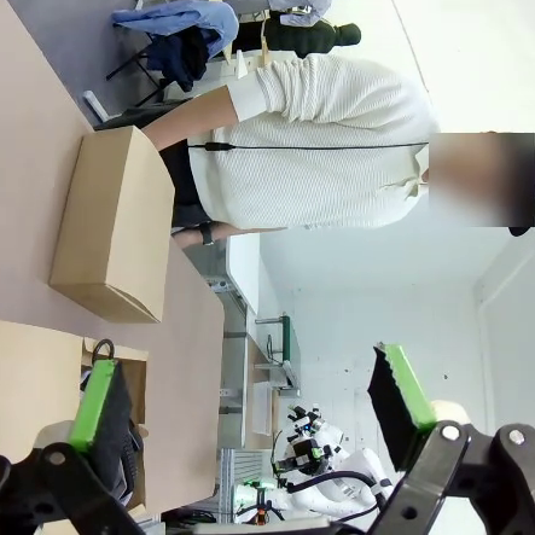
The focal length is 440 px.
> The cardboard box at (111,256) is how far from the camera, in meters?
0.525 meters
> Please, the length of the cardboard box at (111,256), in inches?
11.1 inches
